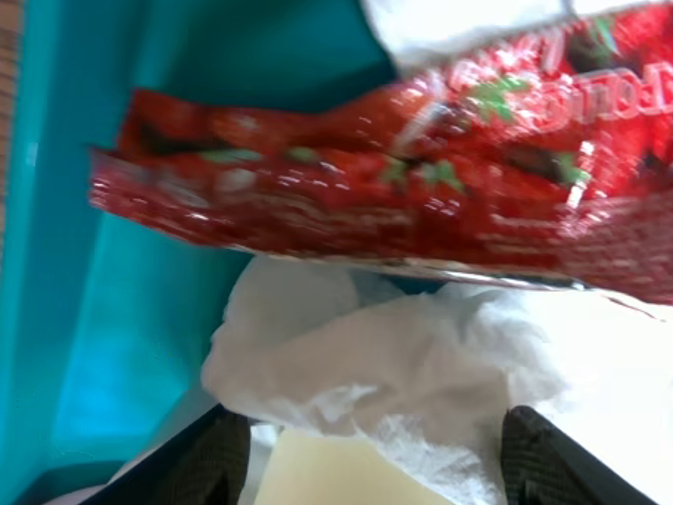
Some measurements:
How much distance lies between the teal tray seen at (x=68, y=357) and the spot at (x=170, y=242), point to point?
63 mm.

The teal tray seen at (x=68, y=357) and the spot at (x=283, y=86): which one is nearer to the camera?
The spot at (x=283, y=86).

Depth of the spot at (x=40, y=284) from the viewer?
135 mm.

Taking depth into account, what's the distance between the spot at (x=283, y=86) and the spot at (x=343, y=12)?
20 mm.

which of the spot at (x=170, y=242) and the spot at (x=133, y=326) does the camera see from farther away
The spot at (x=133, y=326).

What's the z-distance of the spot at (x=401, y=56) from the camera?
93 mm.

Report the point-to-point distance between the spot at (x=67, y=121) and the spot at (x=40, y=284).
50 mm.

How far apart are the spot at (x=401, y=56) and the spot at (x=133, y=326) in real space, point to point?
114 mm.

